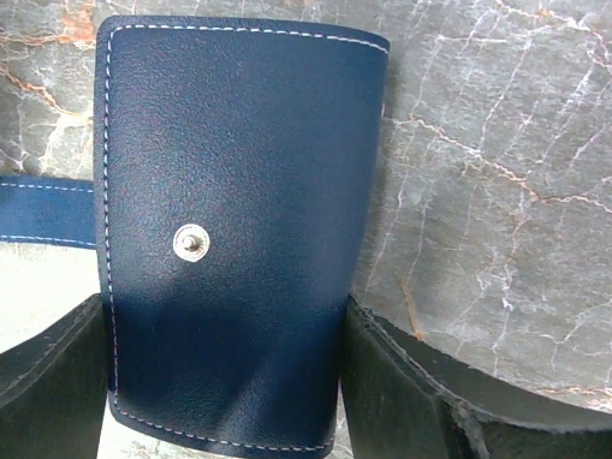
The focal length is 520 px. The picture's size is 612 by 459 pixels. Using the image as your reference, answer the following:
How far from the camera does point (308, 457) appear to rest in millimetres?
126

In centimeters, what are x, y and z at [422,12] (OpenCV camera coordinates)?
(3.1, -5.8, 14.7)

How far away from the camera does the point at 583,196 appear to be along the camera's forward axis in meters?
0.151

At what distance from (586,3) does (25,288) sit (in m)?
0.180

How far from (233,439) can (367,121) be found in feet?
0.275

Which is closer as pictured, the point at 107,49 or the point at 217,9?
the point at 107,49

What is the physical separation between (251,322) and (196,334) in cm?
1.4

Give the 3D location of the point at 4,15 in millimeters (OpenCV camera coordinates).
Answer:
(-92, -66, 149)

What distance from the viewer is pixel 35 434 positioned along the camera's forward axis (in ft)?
0.262

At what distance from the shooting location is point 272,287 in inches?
4.83

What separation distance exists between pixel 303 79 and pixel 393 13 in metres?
0.042

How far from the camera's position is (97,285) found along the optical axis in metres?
0.157

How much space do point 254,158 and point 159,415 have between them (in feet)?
0.221

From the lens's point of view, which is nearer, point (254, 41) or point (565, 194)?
point (254, 41)

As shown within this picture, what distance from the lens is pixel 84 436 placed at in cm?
10.8

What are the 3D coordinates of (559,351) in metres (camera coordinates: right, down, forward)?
(0.070, 0.034, 0.156)

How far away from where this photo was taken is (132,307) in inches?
4.84

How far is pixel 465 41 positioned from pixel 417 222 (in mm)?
50

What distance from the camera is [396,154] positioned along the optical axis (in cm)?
15.1

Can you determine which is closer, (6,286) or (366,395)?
(366,395)

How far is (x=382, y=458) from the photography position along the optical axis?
4.10 inches
